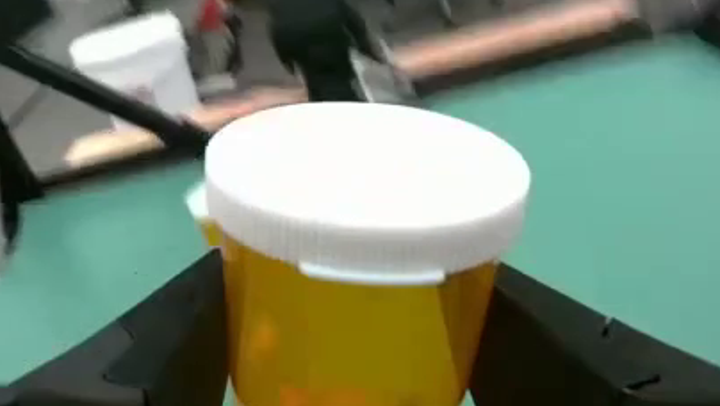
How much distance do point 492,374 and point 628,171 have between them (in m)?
0.418

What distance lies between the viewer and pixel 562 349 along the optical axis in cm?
7.2

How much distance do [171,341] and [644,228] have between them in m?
0.405

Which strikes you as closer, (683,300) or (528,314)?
(528,314)

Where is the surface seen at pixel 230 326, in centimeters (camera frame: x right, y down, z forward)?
(-2.0, 1.9, 8.8)

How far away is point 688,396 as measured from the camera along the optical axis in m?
0.061

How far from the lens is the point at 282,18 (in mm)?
529

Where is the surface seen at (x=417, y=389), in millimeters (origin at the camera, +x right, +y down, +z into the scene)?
(7, 25, 80)

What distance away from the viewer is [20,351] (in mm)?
422

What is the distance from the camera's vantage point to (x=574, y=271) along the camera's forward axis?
394 millimetres

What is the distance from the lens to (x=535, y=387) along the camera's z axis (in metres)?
0.079

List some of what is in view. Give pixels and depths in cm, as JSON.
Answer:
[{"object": "white cap", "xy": [368, 186], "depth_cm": 7.5}]

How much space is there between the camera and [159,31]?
2186mm

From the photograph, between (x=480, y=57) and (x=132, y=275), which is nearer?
(x=132, y=275)

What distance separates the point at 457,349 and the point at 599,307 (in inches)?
12.42

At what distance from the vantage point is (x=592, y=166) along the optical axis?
1.558 ft

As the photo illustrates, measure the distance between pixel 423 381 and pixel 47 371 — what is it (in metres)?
0.047

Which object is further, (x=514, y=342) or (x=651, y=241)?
(x=651, y=241)
